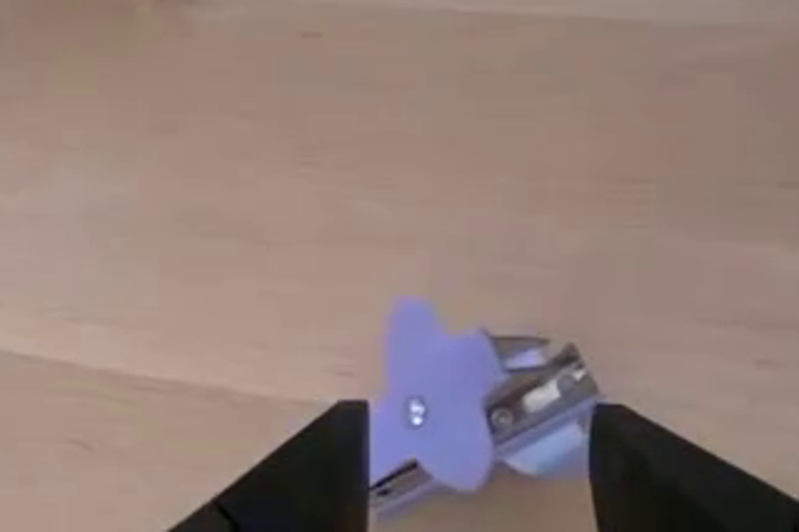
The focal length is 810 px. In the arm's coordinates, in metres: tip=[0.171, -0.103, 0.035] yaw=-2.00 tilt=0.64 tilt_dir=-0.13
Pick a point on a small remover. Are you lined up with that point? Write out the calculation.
Small remover: pixel (468, 418)
Spot straight below the gripper: (520, 462)
Gap right in the image ≈ -0.008 m
Gap up in the image ≈ 0.008 m
Image right, in the arm's axes = (cos(yaw), sin(yaw)) = (cos(-2.00), sin(-2.00)) = (-0.416, -0.909)
Image up, in the arm's axes = (-sin(yaw), cos(yaw)) = (0.909, -0.416)
Move = gap right × image right + gap up × image up = -0.008 × (-0.416, -0.909) + 0.008 × (0.909, -0.416) = (0.011, 0.004) m
New position = tip + move = (0.171, -0.103) + (0.011, 0.004) = (0.182, -0.099) m
Distance to move = √(0.011² + 0.004²) = 0.012 m
Lined up (within 0.02 m)? 0.012 < 0.02, so yes
